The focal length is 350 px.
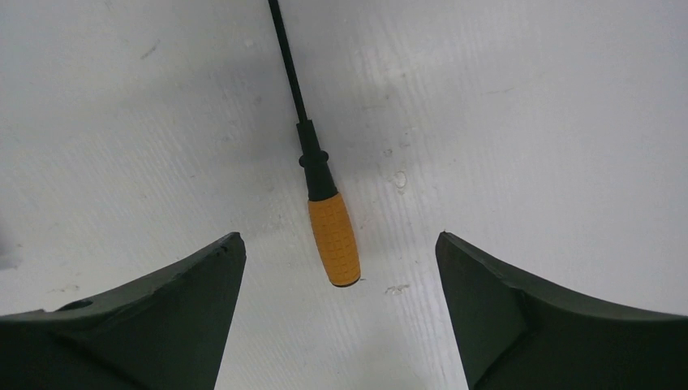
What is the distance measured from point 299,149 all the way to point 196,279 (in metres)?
0.108

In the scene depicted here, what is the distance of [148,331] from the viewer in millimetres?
77

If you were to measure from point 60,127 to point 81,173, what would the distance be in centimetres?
2.6

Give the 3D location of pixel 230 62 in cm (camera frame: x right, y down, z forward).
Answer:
(-5.8, -6.9, 17.6)

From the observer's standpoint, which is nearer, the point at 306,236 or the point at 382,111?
the point at 382,111

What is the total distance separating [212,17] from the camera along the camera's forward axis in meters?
0.169

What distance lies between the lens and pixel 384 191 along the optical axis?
20.8 cm

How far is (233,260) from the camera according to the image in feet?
0.441

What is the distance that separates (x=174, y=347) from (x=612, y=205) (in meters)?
0.252

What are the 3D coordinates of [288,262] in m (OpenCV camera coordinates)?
(-0.036, 0.040, 0.222)

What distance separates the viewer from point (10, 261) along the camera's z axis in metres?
0.212

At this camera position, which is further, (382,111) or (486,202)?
(486,202)

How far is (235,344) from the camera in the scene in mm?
246

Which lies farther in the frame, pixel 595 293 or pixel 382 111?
pixel 595 293

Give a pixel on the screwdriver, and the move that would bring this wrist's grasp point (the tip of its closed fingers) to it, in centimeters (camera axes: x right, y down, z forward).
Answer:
(333, 237), offset (-0.5, 0.4, 4.6)

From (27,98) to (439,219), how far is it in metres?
0.234

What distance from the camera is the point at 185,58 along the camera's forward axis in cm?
17.5

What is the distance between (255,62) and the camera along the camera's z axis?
0.582ft
